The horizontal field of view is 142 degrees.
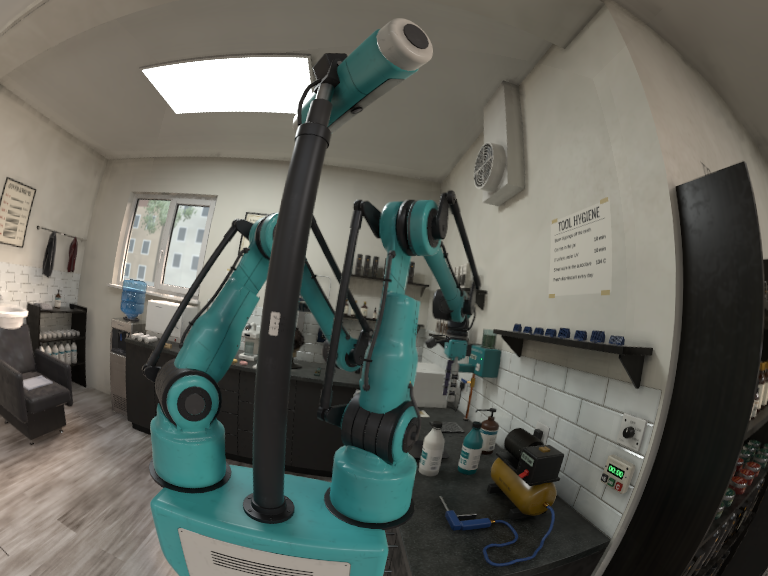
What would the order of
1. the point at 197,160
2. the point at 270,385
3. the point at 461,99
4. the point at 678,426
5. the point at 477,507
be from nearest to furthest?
1. the point at 270,385
2. the point at 678,426
3. the point at 477,507
4. the point at 461,99
5. the point at 197,160

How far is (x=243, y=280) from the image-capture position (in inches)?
21.92

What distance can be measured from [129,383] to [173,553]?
2.511m

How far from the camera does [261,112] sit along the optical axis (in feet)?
6.315

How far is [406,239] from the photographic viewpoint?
1.676 feet

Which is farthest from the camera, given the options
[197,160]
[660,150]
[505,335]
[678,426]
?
[197,160]

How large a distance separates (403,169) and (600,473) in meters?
2.761

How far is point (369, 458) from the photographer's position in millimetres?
437

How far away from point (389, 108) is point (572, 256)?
155.1cm

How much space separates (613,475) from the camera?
55.0 cm

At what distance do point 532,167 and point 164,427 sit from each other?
1601 millimetres

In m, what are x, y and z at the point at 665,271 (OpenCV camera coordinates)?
(0.707, -0.041, 0.548)

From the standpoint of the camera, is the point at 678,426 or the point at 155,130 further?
the point at 155,130

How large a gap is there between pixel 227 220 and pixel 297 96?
4.909 ft

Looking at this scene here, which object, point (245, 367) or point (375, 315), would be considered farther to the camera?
point (375, 315)

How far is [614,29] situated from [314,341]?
2.952 meters

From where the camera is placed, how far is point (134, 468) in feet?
4.815

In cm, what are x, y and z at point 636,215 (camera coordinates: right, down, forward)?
(71.8, -20.6, 65.6)

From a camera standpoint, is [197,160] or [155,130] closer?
[155,130]

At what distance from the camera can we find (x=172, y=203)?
106.29 inches

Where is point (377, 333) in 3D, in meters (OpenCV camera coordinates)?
(-0.010, 0.072, 0.487)

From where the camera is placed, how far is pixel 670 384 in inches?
19.56

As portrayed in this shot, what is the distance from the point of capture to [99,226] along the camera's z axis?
2.499 m
